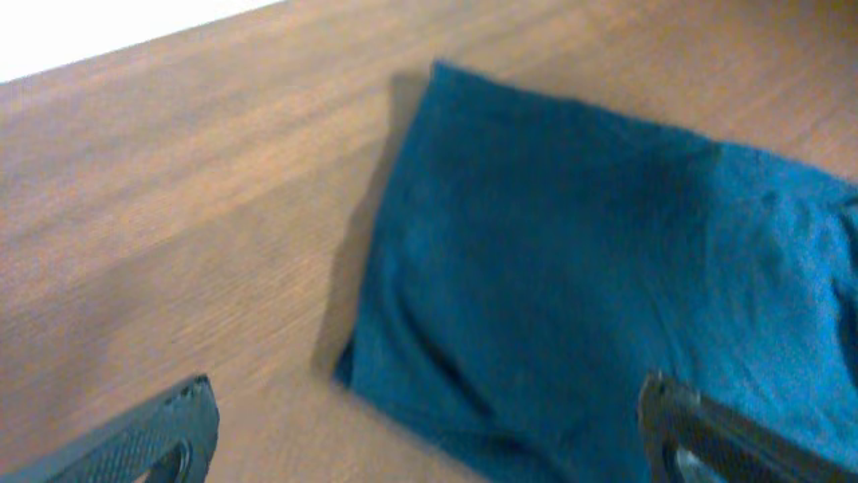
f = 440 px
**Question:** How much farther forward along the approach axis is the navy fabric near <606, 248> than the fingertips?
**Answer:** 198 mm

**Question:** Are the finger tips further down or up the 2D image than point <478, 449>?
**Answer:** Up

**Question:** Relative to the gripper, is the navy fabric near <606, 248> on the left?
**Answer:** No

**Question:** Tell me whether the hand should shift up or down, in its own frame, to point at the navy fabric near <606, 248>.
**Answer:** Down

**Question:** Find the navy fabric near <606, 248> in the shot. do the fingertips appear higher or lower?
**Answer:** Lower

